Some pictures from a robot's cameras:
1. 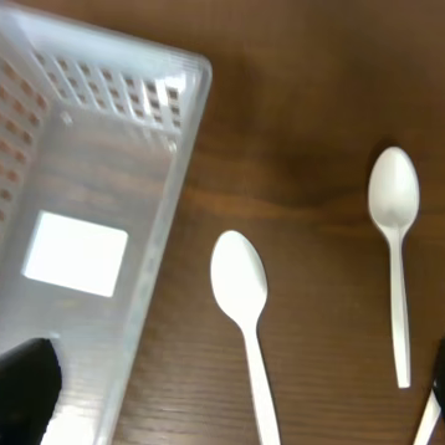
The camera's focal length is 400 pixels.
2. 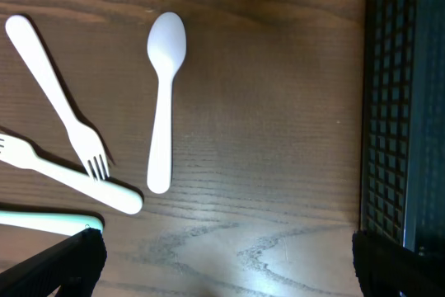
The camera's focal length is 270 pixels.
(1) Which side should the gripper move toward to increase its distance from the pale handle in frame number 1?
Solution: left
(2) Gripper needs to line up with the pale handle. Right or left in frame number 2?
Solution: left
